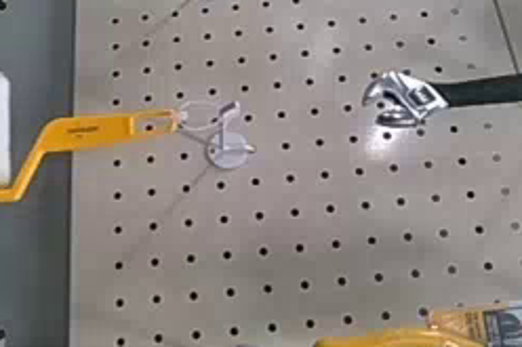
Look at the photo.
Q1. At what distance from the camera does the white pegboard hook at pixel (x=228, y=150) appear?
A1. About 38.5 cm from the camera.

